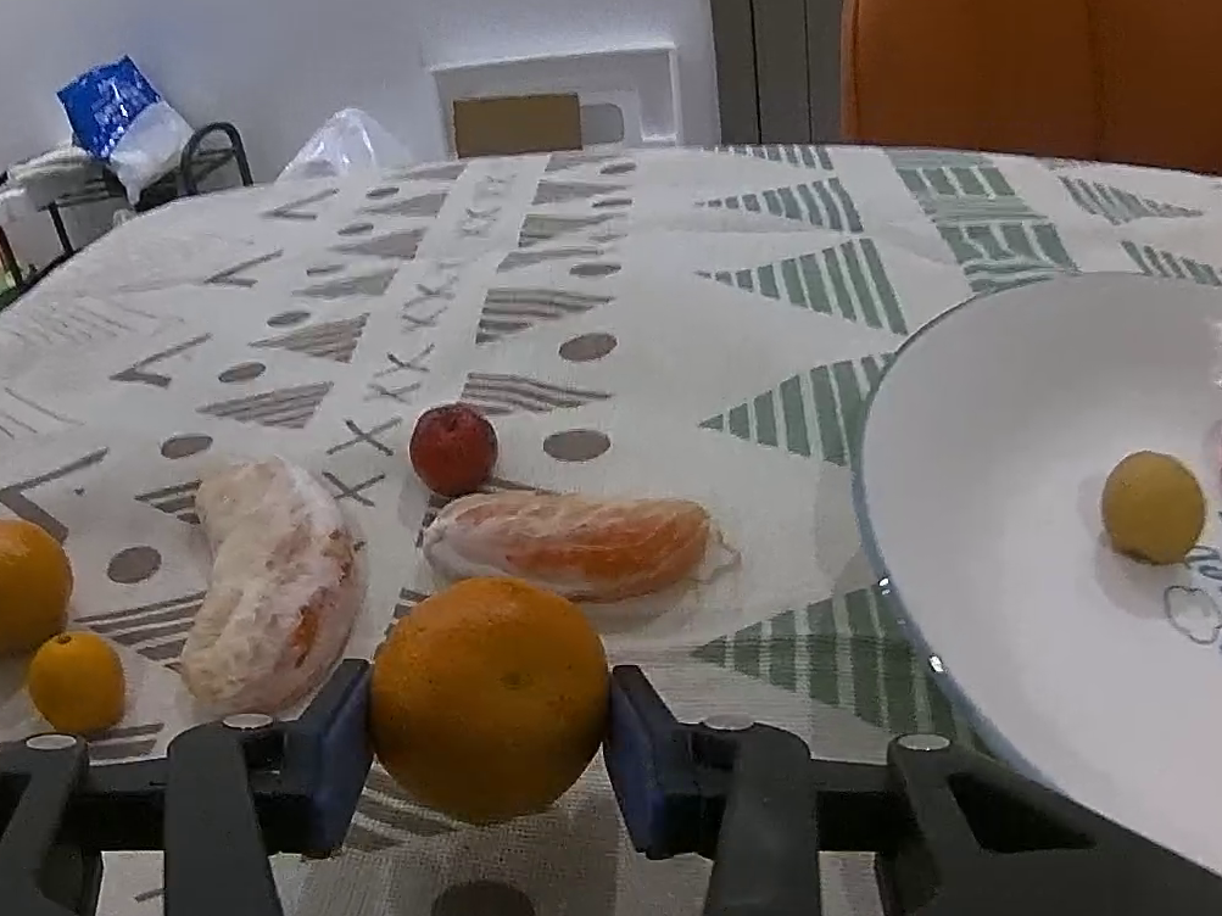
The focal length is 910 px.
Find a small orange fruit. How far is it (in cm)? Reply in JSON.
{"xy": [492, 680], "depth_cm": 11.9}
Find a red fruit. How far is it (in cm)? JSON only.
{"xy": [452, 448], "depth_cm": 24.4}
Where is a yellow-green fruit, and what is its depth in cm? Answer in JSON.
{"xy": [1155, 509], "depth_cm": 17.0}
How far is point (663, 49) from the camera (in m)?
1.482
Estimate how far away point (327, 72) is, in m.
1.684
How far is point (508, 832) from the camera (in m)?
0.166
